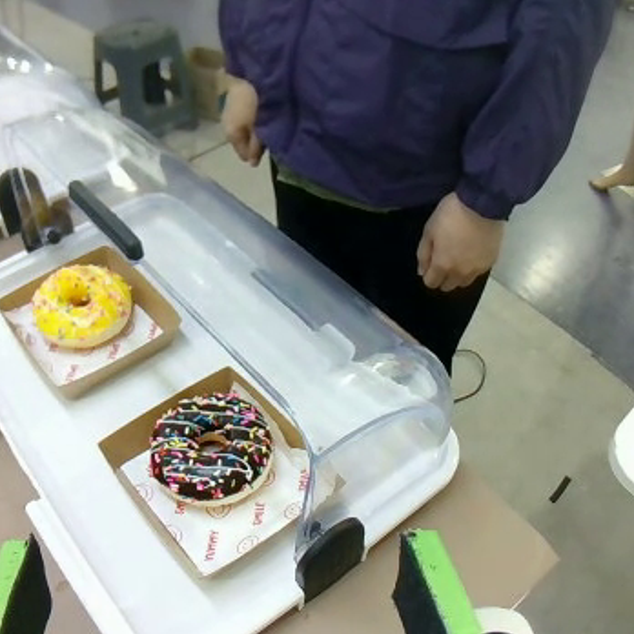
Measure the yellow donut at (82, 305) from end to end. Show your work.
Actual size ≈ 9.3 cm
Opposite edges: (33, 306), (132, 306)
Apparent size = 132 - 33 = 99 px
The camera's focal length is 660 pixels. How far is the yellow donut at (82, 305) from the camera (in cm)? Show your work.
Distance = focal length × actual size / apparent size = 660 × 9.3 / 99 = 62.0 cm
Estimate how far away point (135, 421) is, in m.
0.51
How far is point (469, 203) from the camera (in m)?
0.61
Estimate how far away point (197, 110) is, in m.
2.61
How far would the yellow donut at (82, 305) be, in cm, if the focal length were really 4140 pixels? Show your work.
Distance = focal length × actual size / apparent size = 4140 × 9.3 / 99 = 388.9 cm
